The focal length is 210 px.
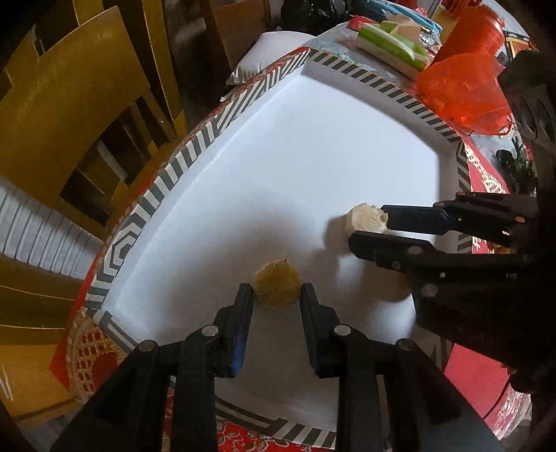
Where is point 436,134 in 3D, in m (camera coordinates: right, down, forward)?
(0.199, -0.124, 0.188)

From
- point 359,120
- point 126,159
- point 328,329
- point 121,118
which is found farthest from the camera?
point 126,159

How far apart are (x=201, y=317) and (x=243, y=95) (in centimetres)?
15.9

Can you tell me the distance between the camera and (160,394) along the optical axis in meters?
0.048

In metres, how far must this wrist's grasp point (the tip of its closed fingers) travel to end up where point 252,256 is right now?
0.026

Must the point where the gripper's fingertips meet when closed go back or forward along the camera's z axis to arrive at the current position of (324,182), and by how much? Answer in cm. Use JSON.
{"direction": "forward", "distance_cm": 2.8}

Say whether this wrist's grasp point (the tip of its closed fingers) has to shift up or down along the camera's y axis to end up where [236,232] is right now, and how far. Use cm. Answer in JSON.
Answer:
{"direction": "up", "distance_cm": 3.5}

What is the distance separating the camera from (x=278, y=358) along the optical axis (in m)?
0.116

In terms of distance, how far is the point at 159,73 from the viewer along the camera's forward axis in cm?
41.6

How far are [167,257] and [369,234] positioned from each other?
0.417 ft

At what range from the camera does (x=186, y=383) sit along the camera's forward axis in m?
0.049

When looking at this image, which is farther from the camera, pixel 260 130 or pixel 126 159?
pixel 126 159

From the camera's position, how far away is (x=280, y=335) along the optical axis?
12.1 cm

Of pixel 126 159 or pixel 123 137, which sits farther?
pixel 126 159

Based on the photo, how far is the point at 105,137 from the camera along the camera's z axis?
47.2 centimetres

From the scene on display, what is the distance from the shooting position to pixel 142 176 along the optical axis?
1.555ft

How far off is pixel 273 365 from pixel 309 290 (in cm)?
5.5

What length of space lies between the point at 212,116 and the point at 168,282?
0.114 m

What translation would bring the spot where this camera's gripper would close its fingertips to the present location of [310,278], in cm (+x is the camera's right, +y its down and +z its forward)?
(2.2, -0.6, 0.4)

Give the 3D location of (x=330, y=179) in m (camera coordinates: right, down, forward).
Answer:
(0.042, -0.043, 0.161)

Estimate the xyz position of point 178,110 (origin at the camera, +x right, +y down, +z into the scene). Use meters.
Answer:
(-0.351, -0.441, 0.610)

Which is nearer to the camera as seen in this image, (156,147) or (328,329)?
(328,329)

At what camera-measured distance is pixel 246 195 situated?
0.148 metres

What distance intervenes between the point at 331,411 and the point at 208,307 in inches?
4.38

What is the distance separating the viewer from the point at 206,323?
0.118 metres

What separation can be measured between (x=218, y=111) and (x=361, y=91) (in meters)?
0.183

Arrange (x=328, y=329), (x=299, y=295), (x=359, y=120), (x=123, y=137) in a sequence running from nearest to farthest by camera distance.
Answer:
(x=328, y=329) < (x=299, y=295) < (x=359, y=120) < (x=123, y=137)
